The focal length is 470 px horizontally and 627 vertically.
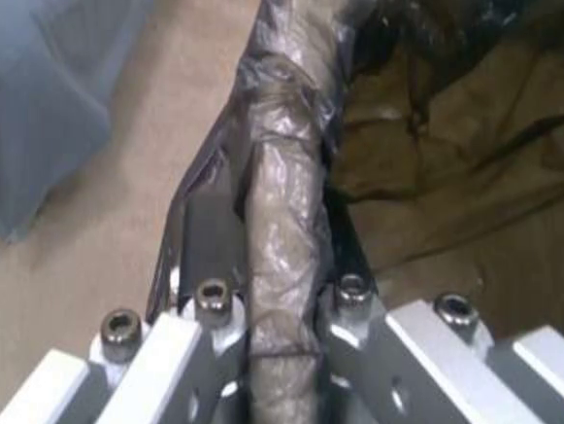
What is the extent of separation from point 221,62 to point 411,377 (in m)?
0.99

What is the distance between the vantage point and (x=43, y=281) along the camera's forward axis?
64.9 cm

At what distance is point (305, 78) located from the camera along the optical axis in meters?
0.13

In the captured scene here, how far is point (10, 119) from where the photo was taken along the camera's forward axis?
46.5 centimetres

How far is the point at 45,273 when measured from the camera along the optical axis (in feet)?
2.15

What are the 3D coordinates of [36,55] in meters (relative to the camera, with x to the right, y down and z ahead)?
(-0.266, -0.126, 0.478)

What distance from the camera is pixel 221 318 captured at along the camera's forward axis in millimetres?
101

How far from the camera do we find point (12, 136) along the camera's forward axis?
1.559ft

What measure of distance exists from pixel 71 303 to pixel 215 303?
0.62m

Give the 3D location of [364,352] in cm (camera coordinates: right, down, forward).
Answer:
(1.6, 2.1, 10.2)

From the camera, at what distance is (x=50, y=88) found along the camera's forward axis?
505 millimetres

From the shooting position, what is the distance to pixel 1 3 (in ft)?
1.50

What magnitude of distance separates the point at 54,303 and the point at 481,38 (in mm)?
611

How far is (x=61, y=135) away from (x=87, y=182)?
0.746ft

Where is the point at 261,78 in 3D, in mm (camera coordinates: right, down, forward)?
(-6, -27, 126)

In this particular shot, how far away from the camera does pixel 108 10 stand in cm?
66.2
